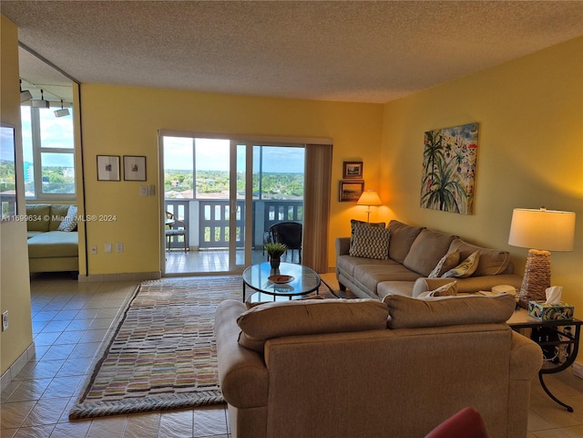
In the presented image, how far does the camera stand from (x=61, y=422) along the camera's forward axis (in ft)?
7.12

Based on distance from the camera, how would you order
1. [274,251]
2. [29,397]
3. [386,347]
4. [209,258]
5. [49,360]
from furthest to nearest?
1. [209,258]
2. [274,251]
3. [49,360]
4. [29,397]
5. [386,347]

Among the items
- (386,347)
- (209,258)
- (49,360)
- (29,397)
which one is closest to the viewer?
(386,347)

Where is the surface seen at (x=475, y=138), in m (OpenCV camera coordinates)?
(1.79, -0.78, 3.65)

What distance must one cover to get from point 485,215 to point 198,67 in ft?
10.3

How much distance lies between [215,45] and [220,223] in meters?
4.25

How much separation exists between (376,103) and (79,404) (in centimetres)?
489

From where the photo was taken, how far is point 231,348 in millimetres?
1701

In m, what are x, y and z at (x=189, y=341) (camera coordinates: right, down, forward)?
(-0.87, 1.04, 3.20)

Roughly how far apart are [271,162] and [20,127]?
10.3 ft

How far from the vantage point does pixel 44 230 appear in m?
5.61

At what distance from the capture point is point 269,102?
511 centimetres

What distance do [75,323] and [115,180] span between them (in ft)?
6.41

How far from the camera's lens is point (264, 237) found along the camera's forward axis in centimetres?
554

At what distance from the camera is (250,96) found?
5012 mm

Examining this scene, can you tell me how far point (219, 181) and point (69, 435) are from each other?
14.9 feet

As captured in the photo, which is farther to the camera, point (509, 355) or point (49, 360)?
point (49, 360)

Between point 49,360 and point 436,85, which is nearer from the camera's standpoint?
point 49,360

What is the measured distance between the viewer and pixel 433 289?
270 cm

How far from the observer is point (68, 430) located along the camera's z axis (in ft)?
6.91

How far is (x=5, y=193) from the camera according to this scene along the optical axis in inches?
97.0

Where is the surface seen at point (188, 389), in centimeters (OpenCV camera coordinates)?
(-69, 113, 251)

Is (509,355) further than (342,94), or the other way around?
(342,94)
